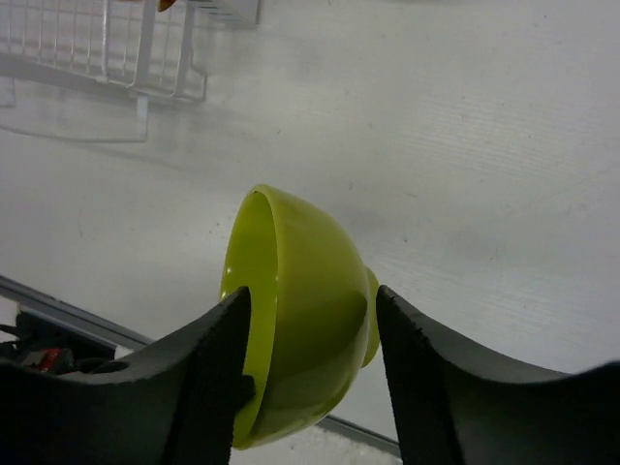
Estimate the extra distance from the camera to the point at column 477, row 60 compared with the point at column 302, row 206.
Options: 0.063 m | 0.189 m | 0.109 m
0.189 m
